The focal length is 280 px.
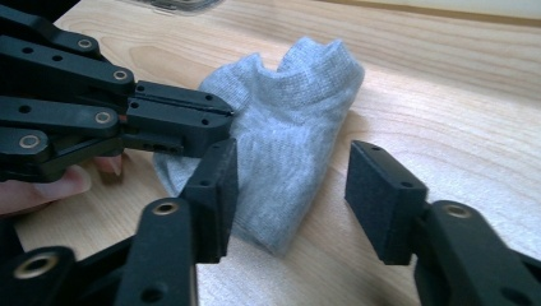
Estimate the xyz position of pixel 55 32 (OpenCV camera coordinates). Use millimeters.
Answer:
(-91, -51, 116)

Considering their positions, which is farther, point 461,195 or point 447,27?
point 447,27

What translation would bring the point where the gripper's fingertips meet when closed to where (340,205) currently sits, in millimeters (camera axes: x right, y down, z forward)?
(18, 14, -5)

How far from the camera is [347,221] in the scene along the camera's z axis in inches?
4.06

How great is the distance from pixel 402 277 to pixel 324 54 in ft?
0.25

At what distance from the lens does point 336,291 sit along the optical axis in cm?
9.3

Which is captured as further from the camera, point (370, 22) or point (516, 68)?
point (370, 22)

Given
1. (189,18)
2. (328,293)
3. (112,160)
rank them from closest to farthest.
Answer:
1. (328,293)
2. (112,160)
3. (189,18)

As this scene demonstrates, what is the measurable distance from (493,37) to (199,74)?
6.20 inches

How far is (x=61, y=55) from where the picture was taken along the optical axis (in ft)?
0.36

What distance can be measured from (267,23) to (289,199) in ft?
0.47

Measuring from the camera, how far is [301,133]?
95 mm

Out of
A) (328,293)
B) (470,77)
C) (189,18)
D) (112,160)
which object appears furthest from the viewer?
(189,18)

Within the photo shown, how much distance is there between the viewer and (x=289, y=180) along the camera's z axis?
0.09 metres

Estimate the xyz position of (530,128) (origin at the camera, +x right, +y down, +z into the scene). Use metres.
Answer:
(0.094, -0.009, 0.099)

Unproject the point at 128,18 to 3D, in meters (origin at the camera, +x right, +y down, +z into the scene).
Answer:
(-0.138, -0.131, 0.267)

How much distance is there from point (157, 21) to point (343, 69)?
0.21 meters

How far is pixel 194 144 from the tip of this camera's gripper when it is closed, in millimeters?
41

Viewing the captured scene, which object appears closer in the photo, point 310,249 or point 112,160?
point 310,249

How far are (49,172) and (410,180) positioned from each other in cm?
11.1

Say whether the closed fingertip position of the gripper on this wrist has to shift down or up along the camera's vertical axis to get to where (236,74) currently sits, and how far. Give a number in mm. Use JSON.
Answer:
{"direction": "up", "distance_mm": 37}

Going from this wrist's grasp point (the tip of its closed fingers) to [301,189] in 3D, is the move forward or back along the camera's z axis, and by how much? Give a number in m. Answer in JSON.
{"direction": "back", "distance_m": 0.025}

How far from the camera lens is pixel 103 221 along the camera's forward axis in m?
0.14

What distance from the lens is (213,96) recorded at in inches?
4.29

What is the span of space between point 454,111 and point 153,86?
12.4cm

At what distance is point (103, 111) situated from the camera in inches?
3.90

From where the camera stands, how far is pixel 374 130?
11.9cm
